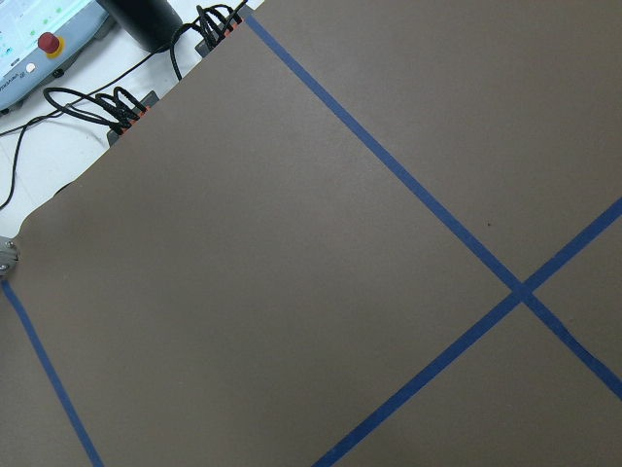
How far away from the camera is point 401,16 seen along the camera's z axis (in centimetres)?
44.6

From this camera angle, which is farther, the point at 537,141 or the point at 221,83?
the point at 221,83

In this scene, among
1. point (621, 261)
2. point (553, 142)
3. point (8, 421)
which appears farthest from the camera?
point (8, 421)

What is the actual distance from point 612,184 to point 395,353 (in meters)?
0.223

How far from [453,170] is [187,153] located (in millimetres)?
273

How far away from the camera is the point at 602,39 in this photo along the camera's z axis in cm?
38.8

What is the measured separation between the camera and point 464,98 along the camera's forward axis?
1.343 feet

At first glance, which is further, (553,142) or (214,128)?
(214,128)

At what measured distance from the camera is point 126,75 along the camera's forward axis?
2.182ft

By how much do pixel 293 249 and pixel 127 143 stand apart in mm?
237

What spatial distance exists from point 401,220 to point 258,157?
6.27 inches

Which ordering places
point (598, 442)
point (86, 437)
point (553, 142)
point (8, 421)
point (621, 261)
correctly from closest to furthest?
point (598, 442), point (621, 261), point (553, 142), point (86, 437), point (8, 421)

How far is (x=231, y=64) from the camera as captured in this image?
0.489 meters

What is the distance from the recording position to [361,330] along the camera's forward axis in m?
0.388

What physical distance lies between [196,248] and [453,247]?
245mm

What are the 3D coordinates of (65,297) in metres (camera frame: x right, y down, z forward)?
(-0.263, 0.070, 0.479)

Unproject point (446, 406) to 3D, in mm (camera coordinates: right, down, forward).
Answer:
(107, 138, 356)

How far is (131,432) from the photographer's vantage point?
42.4cm

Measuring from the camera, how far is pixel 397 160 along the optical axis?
41.4 centimetres

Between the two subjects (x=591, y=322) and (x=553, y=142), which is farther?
(x=553, y=142)

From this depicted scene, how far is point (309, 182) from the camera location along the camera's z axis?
43.3 centimetres

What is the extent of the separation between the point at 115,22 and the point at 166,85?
0.158 meters

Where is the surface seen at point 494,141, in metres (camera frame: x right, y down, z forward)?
(0.160, -0.079, 0.393)
